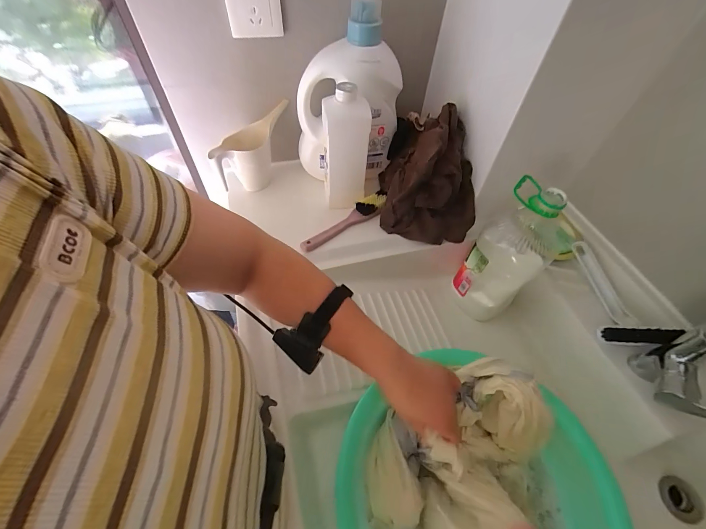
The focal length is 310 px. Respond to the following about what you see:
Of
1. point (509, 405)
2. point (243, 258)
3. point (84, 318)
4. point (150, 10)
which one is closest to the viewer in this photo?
point (84, 318)

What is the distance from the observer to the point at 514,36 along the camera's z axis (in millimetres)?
604

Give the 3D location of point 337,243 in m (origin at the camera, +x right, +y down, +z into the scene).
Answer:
(-0.031, -0.041, 0.609)

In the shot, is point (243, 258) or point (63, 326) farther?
point (243, 258)

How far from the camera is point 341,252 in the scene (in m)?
0.604

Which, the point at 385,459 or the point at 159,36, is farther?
the point at 159,36

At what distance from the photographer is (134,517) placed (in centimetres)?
15.3

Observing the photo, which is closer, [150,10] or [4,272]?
[4,272]

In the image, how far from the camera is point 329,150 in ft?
1.879

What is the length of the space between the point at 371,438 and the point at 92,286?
432mm

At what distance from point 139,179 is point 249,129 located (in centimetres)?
42.1

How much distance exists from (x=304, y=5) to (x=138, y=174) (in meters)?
0.434

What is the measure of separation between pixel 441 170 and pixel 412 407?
42.7 cm

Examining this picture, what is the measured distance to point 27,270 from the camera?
0.149m

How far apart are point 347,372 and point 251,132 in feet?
1.583

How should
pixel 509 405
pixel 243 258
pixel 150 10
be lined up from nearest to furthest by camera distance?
pixel 243 258 < pixel 509 405 < pixel 150 10

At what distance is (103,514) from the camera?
0.144 meters

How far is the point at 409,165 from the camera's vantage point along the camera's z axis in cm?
60.2

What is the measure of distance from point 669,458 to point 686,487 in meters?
0.039

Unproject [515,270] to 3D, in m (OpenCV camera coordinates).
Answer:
(0.275, 0.010, 0.528)

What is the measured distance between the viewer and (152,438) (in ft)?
0.564

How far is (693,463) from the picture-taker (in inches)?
18.90

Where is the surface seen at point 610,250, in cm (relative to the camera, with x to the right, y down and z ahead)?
(46.7, -2.6, 56.4)
